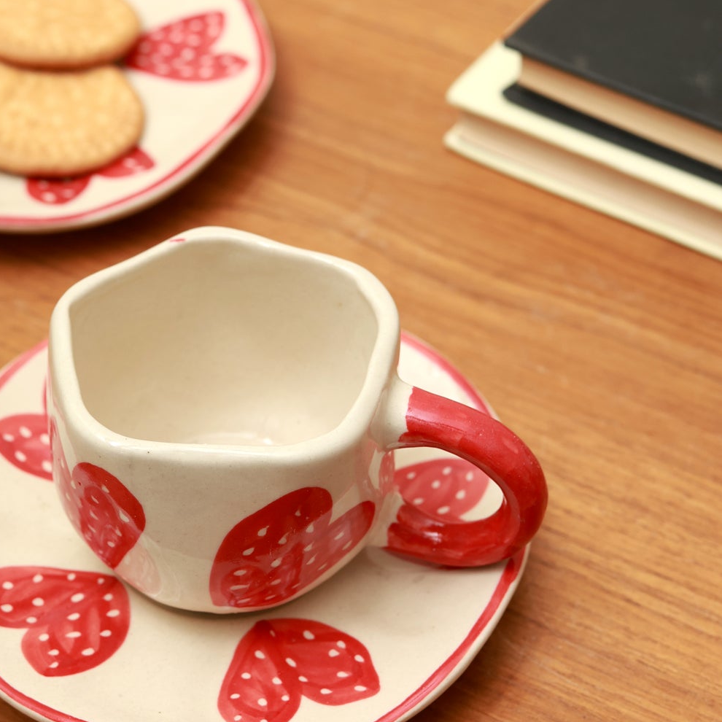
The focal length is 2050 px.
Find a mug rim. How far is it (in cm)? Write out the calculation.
Position in the image: (203, 451)
Opposite edges: (49, 367), (397, 355)
Apparent size = sqrt((397 - 49)^2 + (367 - 355)^2) = 348 px
Actual size: about 8.1 cm
Distance = focal length * actual size / apparent size = 2050 * 8.1 / 348 = 47.7 cm
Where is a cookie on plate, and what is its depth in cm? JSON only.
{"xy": [46, 118], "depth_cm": 64.9}
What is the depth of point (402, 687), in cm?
49.7
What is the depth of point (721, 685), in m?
0.52
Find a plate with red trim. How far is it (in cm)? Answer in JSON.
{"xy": [192, 654], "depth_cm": 51.0}
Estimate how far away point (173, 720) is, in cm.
49.5
